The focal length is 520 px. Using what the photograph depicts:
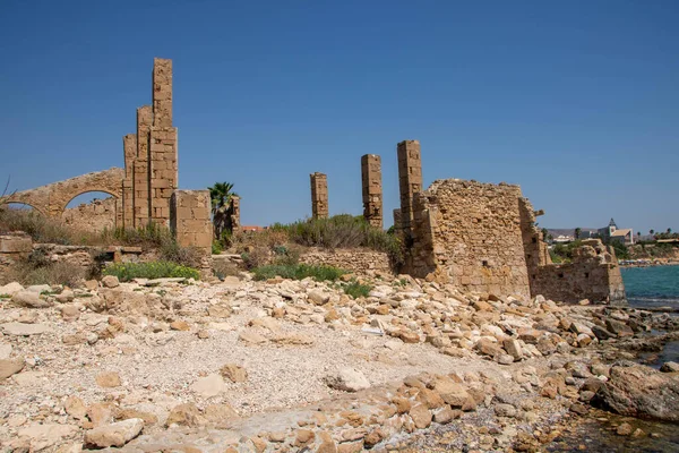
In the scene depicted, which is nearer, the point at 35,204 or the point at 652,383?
the point at 652,383

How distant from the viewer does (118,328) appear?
6770 mm

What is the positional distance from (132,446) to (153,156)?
11067mm

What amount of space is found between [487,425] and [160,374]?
390cm

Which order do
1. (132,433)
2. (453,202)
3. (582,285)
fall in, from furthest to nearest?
(582,285), (453,202), (132,433)

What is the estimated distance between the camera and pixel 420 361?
7.60m

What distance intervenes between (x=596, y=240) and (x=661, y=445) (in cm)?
1351

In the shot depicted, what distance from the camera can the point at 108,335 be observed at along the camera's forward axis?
21.6ft

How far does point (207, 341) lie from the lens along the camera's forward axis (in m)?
6.92

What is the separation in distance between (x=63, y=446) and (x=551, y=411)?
5.95 meters

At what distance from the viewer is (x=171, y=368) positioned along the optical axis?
5.98 meters

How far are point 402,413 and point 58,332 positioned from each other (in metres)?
4.34

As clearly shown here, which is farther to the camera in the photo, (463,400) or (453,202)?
(453,202)

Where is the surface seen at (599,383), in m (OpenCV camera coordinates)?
(3.99, 2.41, 7.99)

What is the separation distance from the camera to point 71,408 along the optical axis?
15.8 ft

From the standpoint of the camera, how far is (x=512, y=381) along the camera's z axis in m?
7.85

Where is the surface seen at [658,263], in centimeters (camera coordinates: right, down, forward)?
(4902, 566, 7994)

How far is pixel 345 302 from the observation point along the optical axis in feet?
31.8

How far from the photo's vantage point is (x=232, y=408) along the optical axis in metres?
5.42

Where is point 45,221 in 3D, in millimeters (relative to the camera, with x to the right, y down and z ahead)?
(-6819, -118, 12062)

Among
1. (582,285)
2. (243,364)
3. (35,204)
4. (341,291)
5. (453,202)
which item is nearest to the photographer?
(243,364)

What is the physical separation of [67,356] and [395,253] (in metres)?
10.5

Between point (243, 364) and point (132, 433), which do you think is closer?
point (132, 433)
